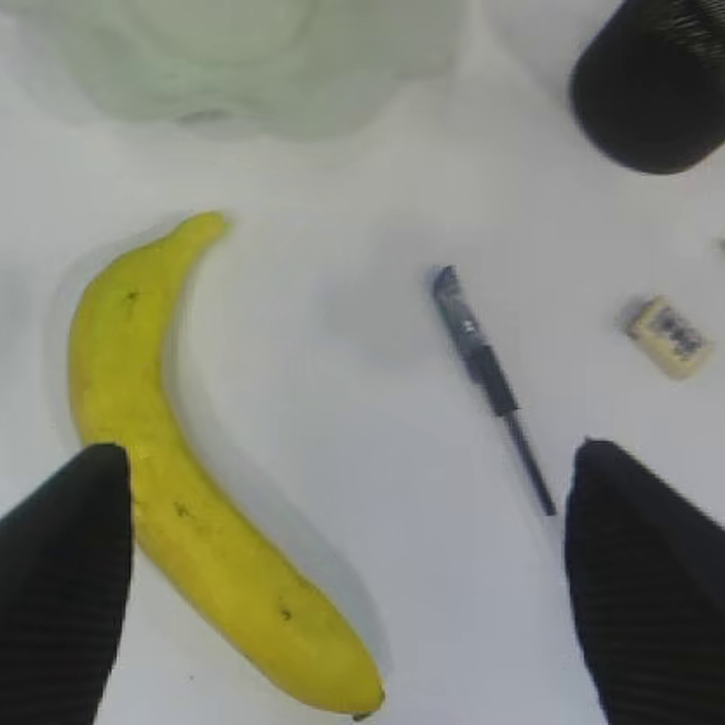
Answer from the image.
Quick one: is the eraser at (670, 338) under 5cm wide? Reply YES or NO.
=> YES
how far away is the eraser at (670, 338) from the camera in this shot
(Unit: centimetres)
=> 39cm
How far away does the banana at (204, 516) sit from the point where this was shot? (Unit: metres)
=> 0.30m
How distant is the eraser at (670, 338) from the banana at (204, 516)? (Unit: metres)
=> 0.22m
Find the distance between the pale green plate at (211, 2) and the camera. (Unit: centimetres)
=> 40cm
